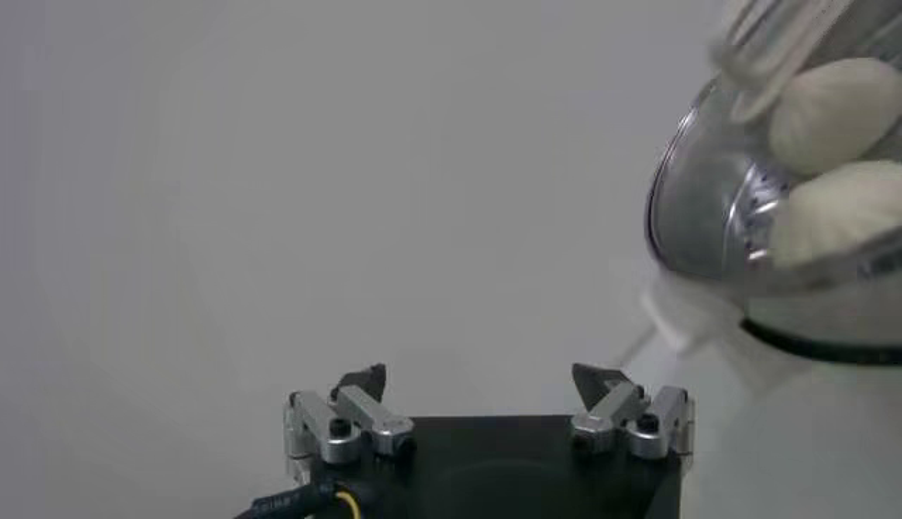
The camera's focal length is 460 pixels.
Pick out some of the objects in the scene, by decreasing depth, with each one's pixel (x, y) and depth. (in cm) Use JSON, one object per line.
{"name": "metal steamer pot", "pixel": [716, 191], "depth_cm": 35.1}
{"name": "white steamed bun", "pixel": [830, 114], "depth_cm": 28.5}

